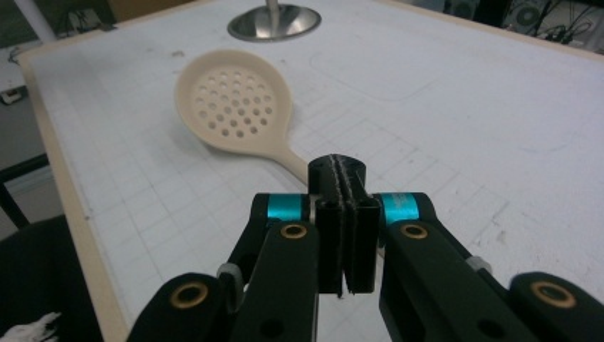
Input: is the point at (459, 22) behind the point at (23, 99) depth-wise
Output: no
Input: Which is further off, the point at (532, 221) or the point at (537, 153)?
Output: Of the point at (532, 221) and the point at (537, 153), the camera is farther from the point at (537, 153).
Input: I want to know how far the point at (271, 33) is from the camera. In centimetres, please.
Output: The distance between the camera and the point at (271, 33) comes out to 44.7 cm.
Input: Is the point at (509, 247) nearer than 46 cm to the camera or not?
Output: yes
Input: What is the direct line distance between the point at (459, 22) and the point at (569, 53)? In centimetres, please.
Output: The actual distance between the point at (459, 22) and the point at (569, 53) is close to 14.2 cm.
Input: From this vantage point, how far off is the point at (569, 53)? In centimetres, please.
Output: The point at (569, 53) sits 35.7 cm from the camera.
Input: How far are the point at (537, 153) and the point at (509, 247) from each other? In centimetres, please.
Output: The distance from the point at (537, 153) to the point at (509, 247) is 10.3 cm.
